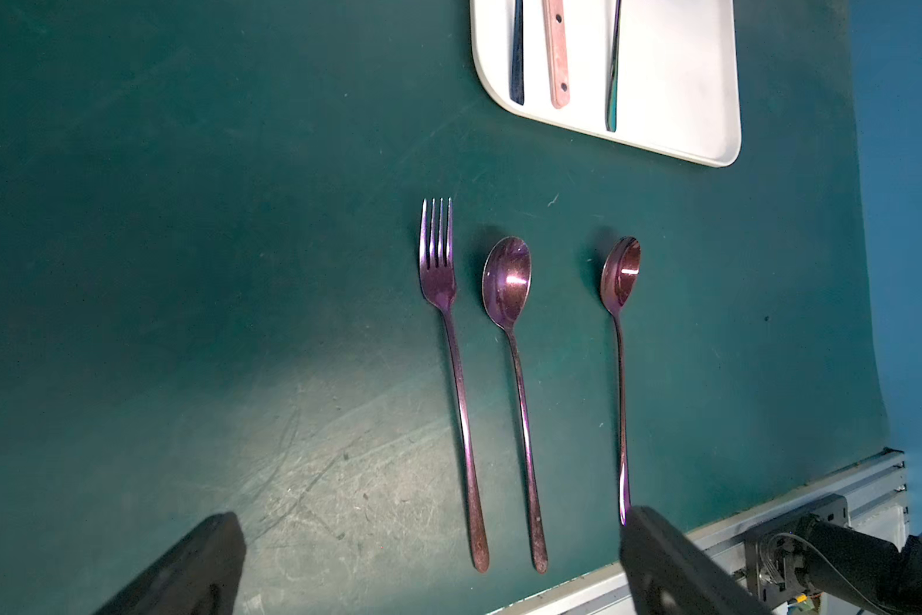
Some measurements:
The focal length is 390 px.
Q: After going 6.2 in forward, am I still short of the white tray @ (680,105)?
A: Yep.
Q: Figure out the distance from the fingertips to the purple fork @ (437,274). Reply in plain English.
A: From the fingertips, the distance to the purple fork @ (437,274) comes to 5.9 in.
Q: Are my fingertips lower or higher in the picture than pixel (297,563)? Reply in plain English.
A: The fingertips are higher in the picture.
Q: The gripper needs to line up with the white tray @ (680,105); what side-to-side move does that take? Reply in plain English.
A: Laterally, the white tray @ (680,105) lies away from the gripper tips by 8.7 in right.
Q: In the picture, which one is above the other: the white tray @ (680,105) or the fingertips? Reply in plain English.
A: In the picture, the white tray @ (680,105) is above the fingertips.
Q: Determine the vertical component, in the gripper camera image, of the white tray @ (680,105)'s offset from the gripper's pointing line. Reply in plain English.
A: In the gripper's frame, the white tray @ (680,105)'s up/down displacement from the approach line is 2.3 in up.
